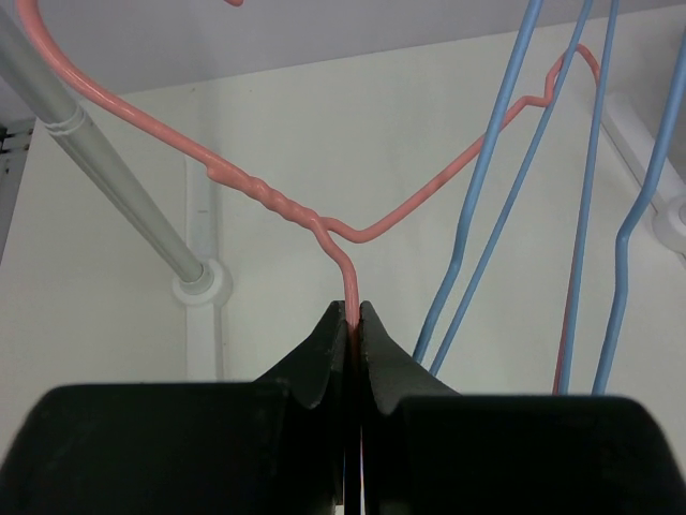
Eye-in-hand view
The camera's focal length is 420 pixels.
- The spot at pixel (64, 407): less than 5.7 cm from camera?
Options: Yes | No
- Yes
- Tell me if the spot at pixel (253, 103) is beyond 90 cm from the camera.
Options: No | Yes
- No
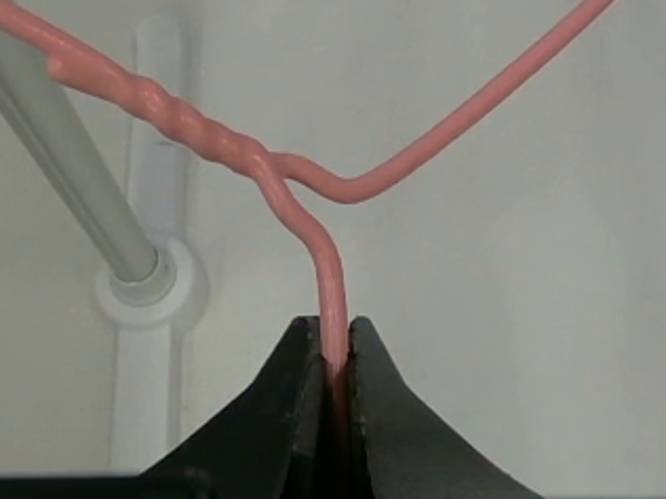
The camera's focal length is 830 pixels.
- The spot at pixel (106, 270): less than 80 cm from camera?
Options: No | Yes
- Yes
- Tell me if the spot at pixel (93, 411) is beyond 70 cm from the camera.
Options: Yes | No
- No
